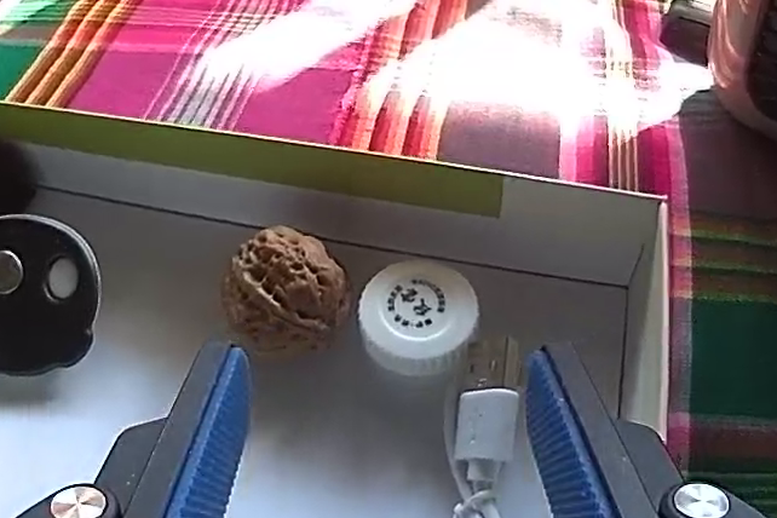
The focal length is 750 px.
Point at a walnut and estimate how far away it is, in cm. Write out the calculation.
Pixel: (286, 293)
Opposite edges: (268, 228), (301, 352)
Apparent span = sqrt((301 - 268)^2 + (352 - 228)^2) = 128 px
Real span ≈ 2.9 cm
Depth = focal length * real span / apparent span = 750 * 2.9 / 128 = 17.0 cm
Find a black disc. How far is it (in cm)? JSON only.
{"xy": [23, 293], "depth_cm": 17.1}
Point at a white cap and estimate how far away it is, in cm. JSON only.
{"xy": [421, 316], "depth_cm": 16.1}
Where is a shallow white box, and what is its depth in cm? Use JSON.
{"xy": [203, 147], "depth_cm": 18.5}
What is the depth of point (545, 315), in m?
0.180
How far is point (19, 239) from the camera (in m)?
0.175
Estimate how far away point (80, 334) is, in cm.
16.9
